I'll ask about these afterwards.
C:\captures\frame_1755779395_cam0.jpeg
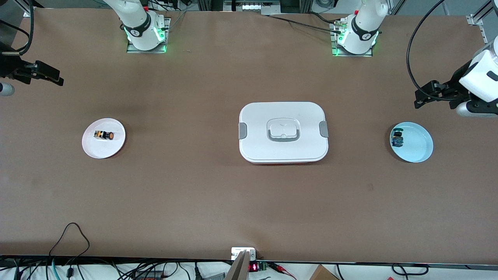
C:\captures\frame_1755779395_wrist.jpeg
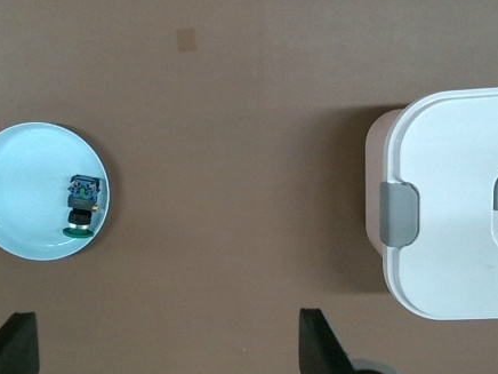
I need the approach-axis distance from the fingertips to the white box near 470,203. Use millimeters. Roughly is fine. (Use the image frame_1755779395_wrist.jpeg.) 269 mm forward.
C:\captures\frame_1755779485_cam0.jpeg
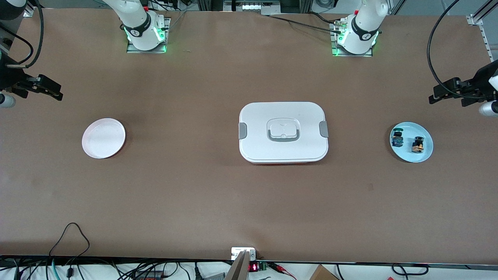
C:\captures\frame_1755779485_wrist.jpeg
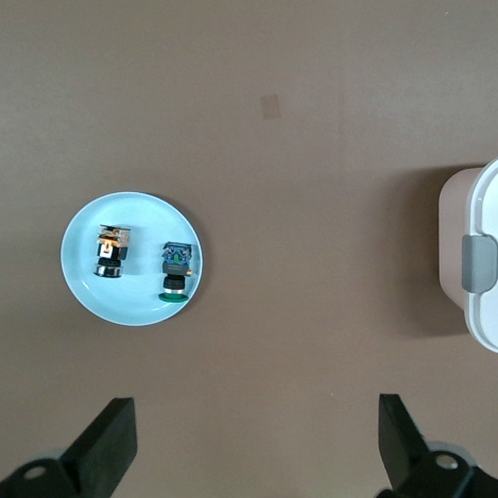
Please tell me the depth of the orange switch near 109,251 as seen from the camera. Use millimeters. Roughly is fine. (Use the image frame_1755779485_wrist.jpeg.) Around 528 mm.
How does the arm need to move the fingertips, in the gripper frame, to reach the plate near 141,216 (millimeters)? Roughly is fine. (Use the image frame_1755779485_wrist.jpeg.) Shift 186 mm left, 70 mm up and 399 mm forward.
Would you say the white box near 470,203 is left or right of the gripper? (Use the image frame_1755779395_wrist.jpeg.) Right, judging by the image.
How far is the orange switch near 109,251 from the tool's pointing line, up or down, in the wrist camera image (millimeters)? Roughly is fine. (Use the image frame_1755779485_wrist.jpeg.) Just 26 mm up.
